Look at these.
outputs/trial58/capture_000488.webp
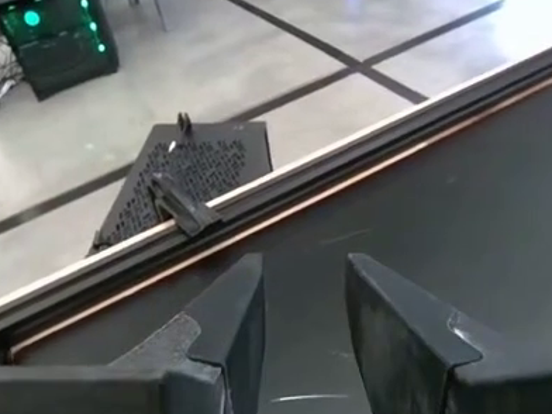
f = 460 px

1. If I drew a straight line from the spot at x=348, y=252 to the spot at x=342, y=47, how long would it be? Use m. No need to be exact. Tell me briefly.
They're about 2.1 metres apart.
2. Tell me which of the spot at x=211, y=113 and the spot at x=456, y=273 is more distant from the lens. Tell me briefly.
The farther one is the spot at x=211, y=113.
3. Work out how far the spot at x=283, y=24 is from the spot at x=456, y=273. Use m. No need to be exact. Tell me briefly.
About 2.5 metres.
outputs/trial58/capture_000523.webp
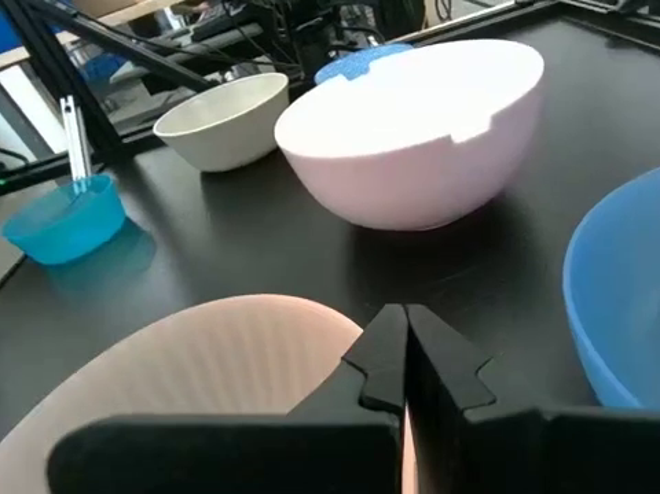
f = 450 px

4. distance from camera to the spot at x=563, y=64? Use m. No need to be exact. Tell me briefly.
Somewhere near 0.5 metres.
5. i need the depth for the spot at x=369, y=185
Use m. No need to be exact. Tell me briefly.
0.3 metres or so.
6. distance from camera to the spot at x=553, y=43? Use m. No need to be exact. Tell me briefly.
Roughly 0.5 metres from the viewpoint.
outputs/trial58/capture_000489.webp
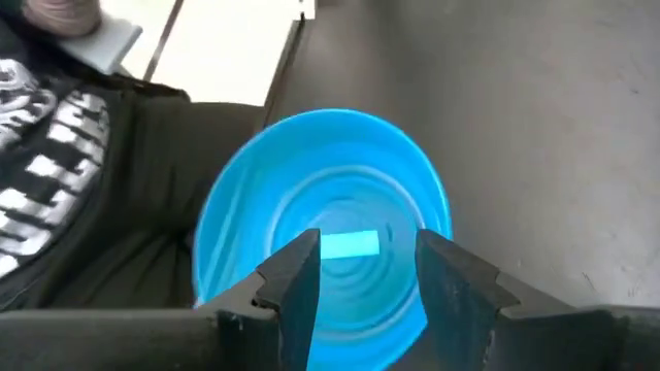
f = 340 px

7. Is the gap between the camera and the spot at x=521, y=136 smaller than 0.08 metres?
no
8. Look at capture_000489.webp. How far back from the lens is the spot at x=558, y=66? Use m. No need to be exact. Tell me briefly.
Looks like 0.2 metres.
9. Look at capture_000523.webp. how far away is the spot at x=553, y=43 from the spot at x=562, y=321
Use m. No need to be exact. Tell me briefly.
Around 0.5 metres.
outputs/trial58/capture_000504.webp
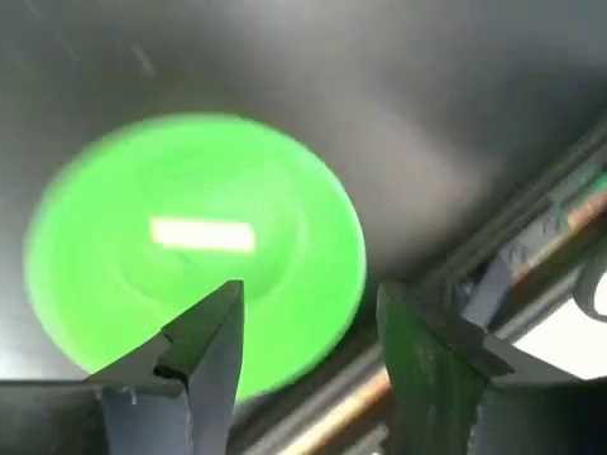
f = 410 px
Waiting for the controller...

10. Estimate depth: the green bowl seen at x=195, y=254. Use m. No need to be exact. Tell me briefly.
I'd estimate 0.2 metres.
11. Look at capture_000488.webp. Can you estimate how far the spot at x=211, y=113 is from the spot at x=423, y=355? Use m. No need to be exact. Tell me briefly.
My estimate is 2.0 metres.
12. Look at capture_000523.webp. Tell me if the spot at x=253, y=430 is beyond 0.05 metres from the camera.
no
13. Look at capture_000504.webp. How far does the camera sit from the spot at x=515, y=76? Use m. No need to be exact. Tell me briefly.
0.2 metres or so.
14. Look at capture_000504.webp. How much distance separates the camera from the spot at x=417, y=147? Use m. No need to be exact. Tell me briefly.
It's about 0.2 metres away.
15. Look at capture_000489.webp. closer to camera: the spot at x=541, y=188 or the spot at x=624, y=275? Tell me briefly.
The spot at x=624, y=275 is the nearer one.
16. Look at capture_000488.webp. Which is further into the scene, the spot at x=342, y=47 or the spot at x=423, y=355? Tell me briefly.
The spot at x=342, y=47 is further.
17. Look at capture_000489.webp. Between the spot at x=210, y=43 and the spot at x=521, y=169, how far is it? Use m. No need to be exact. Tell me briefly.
My estimate is 1.3 metres.
